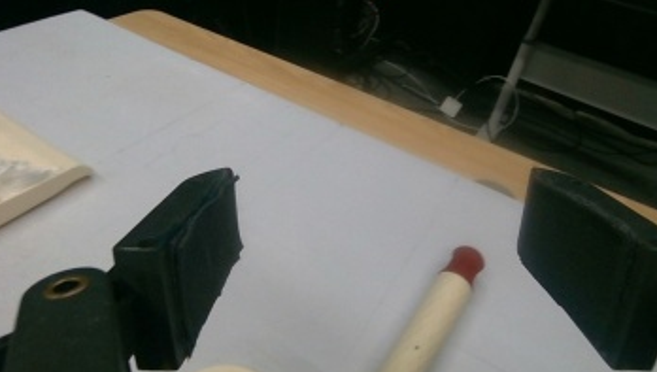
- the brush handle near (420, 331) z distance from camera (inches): 8.6
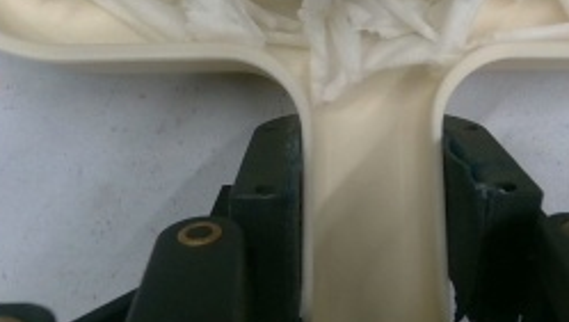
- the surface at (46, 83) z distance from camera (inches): 4.6
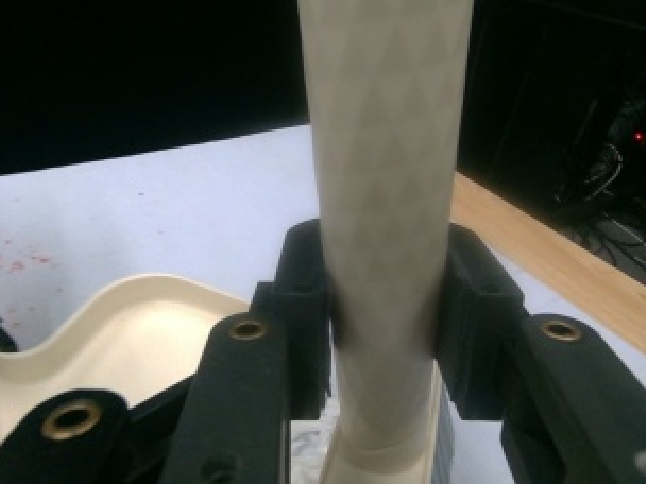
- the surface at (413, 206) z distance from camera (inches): 2.8
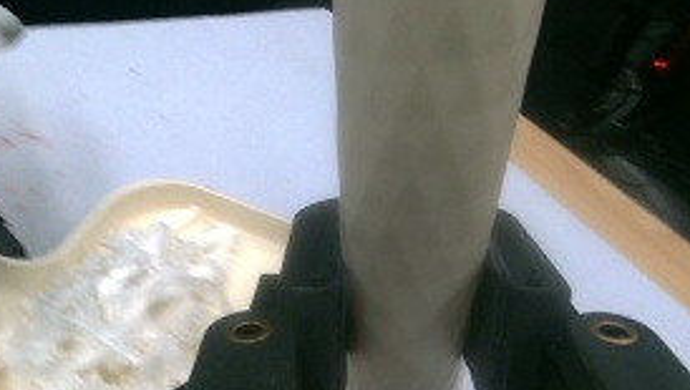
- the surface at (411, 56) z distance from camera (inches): 2.4
